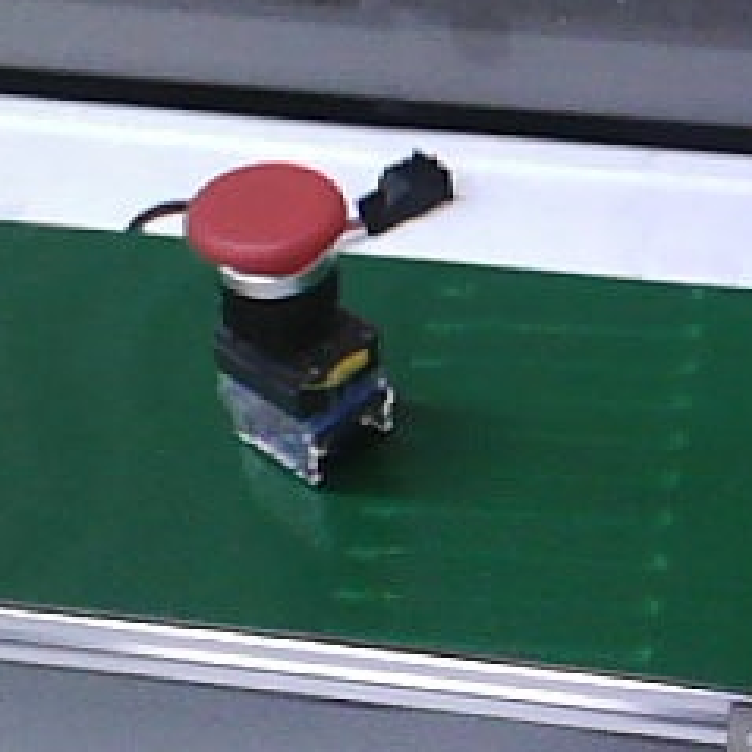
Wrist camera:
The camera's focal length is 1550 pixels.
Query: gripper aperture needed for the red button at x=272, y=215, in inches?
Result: Maybe 1.4 inches.
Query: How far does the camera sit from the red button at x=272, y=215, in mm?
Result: The camera is 356 millimeters from the red button at x=272, y=215.
